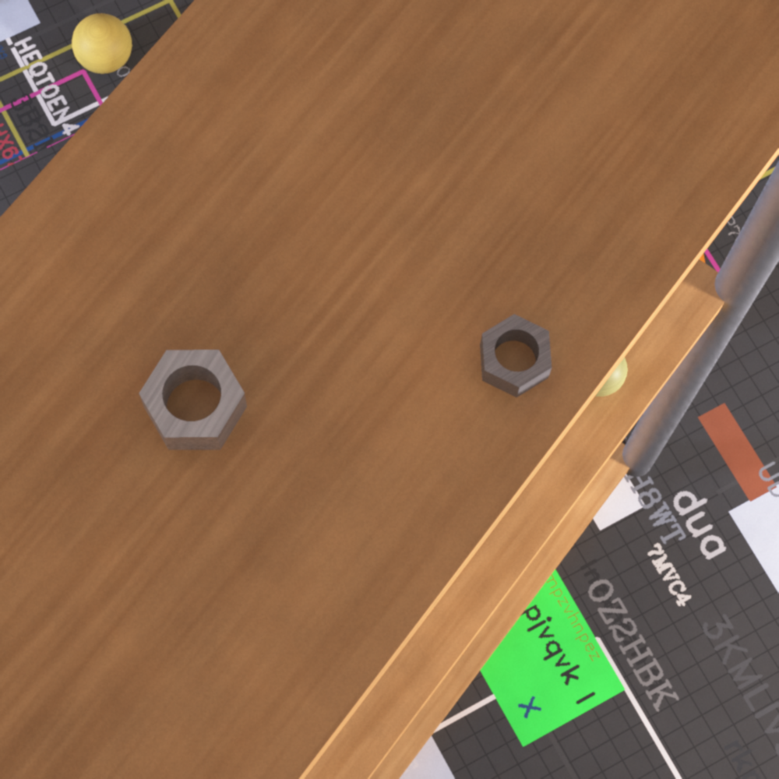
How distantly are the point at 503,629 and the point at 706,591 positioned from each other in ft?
0.437

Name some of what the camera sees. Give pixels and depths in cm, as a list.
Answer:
- ball (101,43): 121.5 cm

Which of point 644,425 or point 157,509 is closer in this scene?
point 157,509

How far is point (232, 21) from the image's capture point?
0.566 metres

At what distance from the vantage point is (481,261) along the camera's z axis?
1.785ft

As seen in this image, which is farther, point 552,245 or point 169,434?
point 552,245

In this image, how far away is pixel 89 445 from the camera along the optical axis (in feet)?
1.721

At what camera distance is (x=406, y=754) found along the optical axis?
3.623ft

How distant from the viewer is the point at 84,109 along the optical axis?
48.89 inches

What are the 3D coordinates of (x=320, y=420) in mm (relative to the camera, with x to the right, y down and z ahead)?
(-20, 9, 528)

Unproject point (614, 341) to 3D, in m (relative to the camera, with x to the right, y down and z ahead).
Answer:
(0.066, -0.014, 0.537)

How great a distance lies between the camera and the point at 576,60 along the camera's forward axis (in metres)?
0.564

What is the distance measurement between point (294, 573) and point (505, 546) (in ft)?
1.071

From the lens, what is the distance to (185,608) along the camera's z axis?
511mm

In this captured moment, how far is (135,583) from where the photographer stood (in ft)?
1.683

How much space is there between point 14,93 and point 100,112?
28.27 inches

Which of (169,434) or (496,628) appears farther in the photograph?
(496,628)

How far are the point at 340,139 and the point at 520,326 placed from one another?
0.083 m
